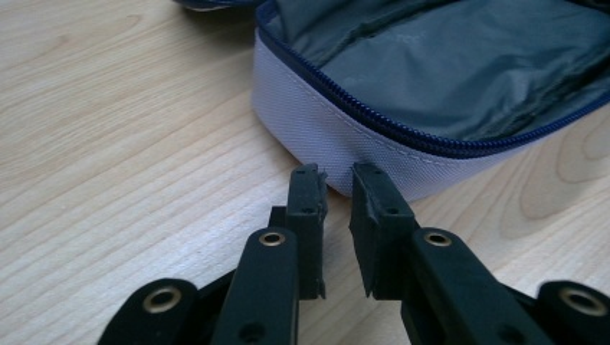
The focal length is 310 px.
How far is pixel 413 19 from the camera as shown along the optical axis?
19.0cm

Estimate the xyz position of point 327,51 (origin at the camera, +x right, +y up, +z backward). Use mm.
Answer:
(12, 66, -168)

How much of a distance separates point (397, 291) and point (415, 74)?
0.122 meters

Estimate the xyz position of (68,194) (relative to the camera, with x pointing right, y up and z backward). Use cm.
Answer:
(-9.6, -0.9, -12.6)

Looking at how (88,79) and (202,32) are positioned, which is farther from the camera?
(202,32)

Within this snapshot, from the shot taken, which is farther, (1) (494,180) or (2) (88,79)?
(2) (88,79)

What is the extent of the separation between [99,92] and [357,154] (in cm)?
13.9

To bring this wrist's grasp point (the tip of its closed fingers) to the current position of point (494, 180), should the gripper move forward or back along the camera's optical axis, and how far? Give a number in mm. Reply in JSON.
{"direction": "forward", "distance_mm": 21}

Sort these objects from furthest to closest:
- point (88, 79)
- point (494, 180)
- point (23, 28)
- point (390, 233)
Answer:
point (23, 28) > point (88, 79) > point (494, 180) > point (390, 233)

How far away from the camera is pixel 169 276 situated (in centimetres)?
11.0

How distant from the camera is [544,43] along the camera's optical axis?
0.605 ft

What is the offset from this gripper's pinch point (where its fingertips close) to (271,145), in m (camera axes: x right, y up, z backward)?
(-0.025, 0.020, -0.029)

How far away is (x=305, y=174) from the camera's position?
0.094 meters

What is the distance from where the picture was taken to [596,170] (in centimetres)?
13.9

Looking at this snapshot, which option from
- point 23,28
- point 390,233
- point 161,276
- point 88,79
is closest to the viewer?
point 390,233

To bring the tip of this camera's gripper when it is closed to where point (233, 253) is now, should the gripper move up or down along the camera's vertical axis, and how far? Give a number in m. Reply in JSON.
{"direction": "down", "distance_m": 0.023}

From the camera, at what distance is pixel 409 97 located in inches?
5.79

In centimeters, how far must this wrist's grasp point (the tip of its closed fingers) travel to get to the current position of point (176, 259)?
6.2

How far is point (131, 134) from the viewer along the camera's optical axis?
0.143 meters

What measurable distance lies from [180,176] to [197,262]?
3.9 cm

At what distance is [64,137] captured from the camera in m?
0.141

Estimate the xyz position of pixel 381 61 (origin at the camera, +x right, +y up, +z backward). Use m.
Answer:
(0.041, 0.060, -0.167)

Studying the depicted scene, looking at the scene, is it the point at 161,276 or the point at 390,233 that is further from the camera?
the point at 161,276

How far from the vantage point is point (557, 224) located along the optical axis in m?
0.124

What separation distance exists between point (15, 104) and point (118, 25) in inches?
2.87

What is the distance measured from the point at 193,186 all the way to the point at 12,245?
67 mm

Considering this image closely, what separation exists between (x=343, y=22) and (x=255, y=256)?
0.155m
